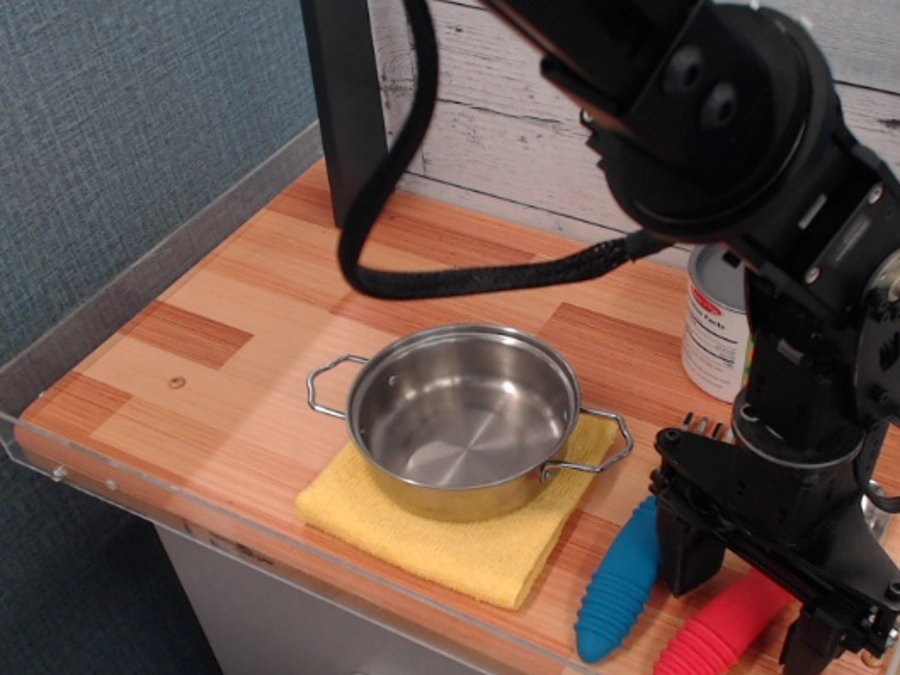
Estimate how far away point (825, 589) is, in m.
0.344
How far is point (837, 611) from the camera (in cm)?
33.4
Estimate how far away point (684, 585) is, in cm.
39.6
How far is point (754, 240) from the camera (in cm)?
22.8
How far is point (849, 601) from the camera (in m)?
0.332
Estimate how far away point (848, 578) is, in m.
0.325
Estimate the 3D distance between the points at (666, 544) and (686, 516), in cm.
2.0
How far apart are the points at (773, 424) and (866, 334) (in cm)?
5.5
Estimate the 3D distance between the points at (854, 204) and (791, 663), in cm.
18.4
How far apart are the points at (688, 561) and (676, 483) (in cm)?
3.4
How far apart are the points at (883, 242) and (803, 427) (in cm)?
6.8
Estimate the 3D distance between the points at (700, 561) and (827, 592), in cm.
6.2
